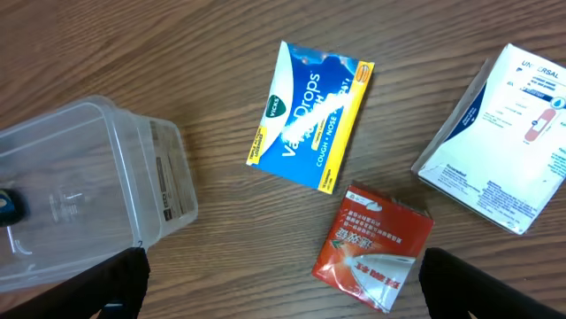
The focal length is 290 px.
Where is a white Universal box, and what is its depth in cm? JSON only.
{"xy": [492, 159], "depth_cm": 20.1}
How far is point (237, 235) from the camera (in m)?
0.298
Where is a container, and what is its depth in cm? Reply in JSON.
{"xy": [95, 167], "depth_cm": 34.6}
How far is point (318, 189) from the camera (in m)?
0.245
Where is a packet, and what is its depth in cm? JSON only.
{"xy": [380, 230], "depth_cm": 23.0}
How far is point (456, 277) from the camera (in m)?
0.075
